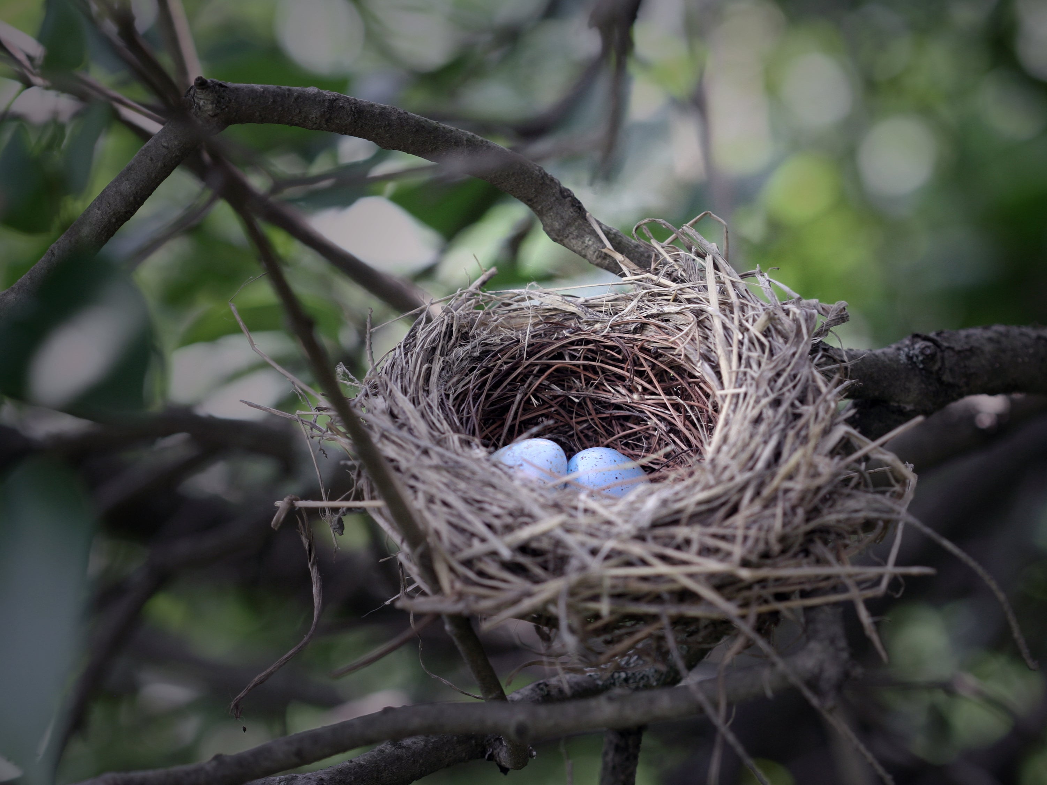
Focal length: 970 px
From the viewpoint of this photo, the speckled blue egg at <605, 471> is 305 mm away.
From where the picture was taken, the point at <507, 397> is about 353 mm away.
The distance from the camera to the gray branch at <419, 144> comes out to 280 mm.
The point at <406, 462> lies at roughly 249 mm from the camera.
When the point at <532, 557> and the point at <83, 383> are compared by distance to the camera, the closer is the point at <83, 383>.
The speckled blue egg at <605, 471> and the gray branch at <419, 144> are 113 mm apart.
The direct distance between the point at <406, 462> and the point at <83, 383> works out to 99 mm.
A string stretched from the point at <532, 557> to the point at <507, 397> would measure 127 mm.
